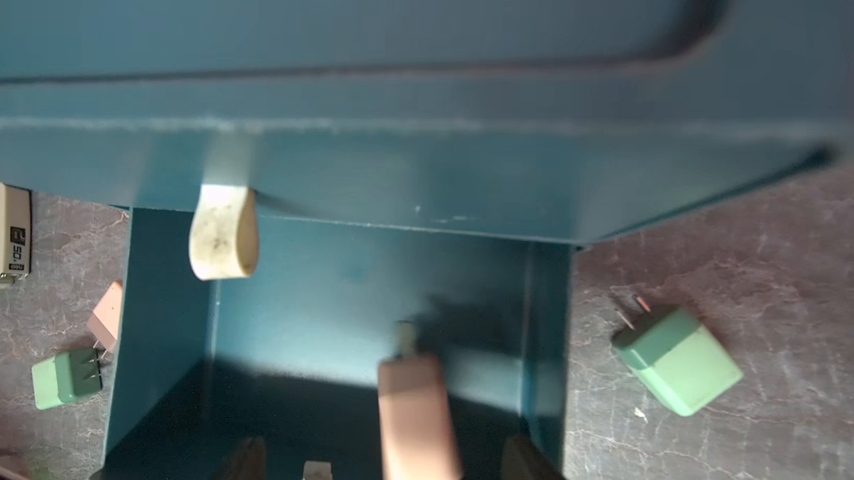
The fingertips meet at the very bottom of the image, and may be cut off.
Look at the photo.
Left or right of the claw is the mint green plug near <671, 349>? Right
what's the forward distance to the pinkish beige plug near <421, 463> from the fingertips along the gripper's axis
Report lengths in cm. 2.7 cm
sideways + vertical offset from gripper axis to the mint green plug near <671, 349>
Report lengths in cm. Right: 16.3 cm and down: 4.3 cm
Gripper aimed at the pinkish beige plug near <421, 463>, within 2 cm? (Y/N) N
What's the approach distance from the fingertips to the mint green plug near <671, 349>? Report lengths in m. 0.095 m
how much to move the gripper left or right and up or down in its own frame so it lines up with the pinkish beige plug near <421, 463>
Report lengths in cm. Right: 1.6 cm and down: 3.9 cm
